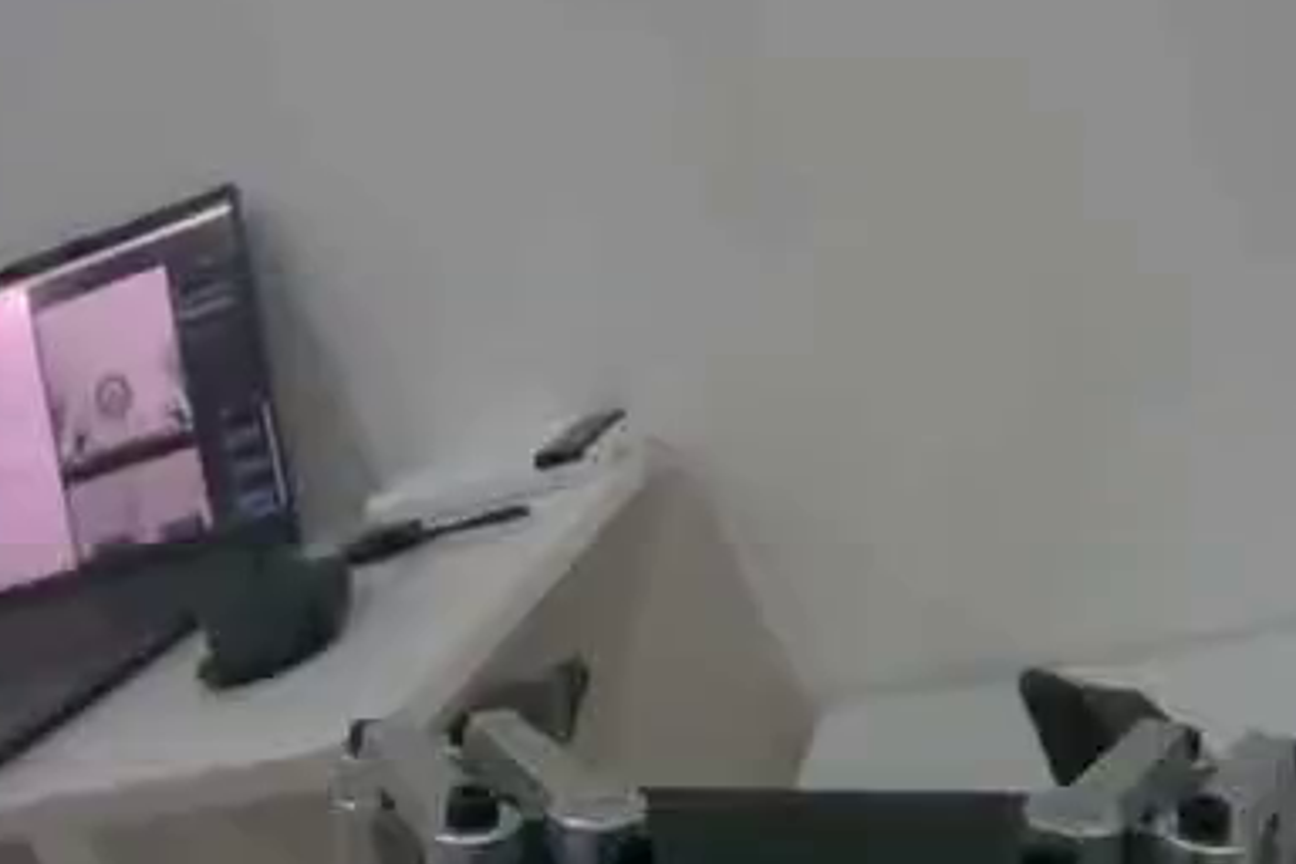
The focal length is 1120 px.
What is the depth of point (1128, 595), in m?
0.683
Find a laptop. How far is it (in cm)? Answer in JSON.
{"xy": [89, 457], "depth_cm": 80.5}
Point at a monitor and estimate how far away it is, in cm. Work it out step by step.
Position in the image: (72, 376)
Opposite edges: (48, 254), (114, 564)
Size in pixels = √((114 − 48)² + (564 − 254)²) = 317 px
True size ≈ 23.6 cm
Distance = focal length × true size ÷ size in pixels = 1120 × 23.6 ÷ 317 = 83.4 cm
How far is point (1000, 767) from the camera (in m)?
0.622
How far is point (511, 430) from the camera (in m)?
0.768
